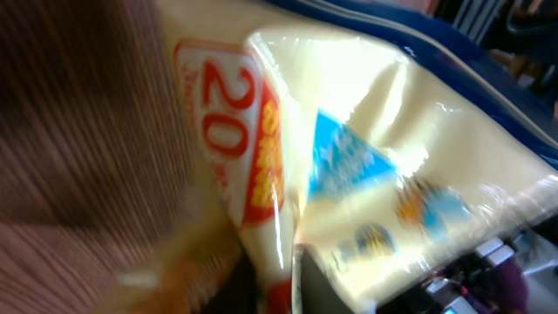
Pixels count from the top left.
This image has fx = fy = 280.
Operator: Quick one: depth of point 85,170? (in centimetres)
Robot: around 15.8 cm
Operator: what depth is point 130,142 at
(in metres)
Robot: around 0.162 m
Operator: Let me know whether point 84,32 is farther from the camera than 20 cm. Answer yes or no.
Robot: no
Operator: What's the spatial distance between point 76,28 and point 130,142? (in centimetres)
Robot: around 6.4 cm
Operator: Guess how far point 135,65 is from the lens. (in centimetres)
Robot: around 13.8 cm
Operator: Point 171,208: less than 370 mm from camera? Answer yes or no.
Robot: yes
